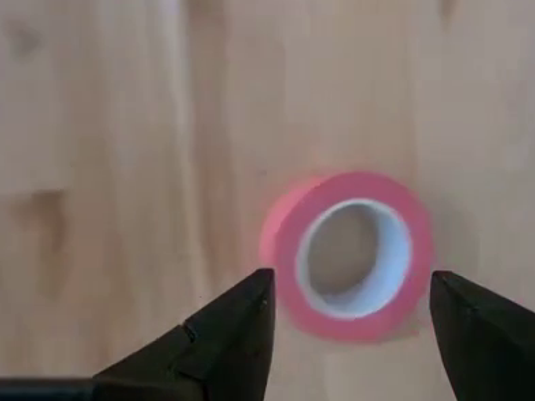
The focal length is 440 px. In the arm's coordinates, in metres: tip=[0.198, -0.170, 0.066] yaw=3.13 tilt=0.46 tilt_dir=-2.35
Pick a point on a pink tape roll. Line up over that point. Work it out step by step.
Pink tape roll: at (349, 254)
Where the gripper would land: (302, 272)
Error right in the image: about 0.028 m
Error up in the image: about 0.002 m
Image right, in the arm's axes = (cos(yaw), sin(yaw)) = (cos(3.13), sin(3.13)) = (-1.000, 0.012)
Image up, in the arm's axes = (-sin(yaw), cos(yaw)) = (-0.012, -1.000)
Move = error right * image right + error up * image up = 0.028 * (-1.000, 0.012) + 0.002 * (-0.012, -1.000) = (-0.028, -0.002) m
Target = tip + move = (0.198, -0.170) + (-0.028, -0.002) = (0.170, -0.172) m
Distance to move = sqrt((-0.028)^2 + (-0.002)^2) = 0.028 m
Lined up before moving (within 0.02 m)? 0.028 >= 0.02, so no
